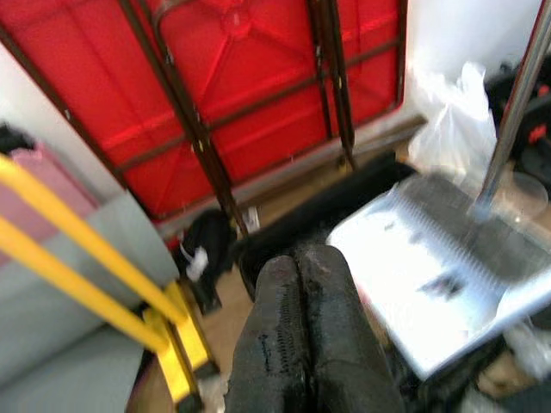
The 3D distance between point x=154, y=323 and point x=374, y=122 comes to 90 cm.
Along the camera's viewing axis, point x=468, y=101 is 102 cm out.
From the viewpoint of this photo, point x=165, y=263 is 89 cm away.
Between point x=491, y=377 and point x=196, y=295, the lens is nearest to point x=491, y=377.
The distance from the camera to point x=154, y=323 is 99 cm.
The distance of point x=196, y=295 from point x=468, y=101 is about 99 cm.
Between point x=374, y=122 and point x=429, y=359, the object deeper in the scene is point x=374, y=122.
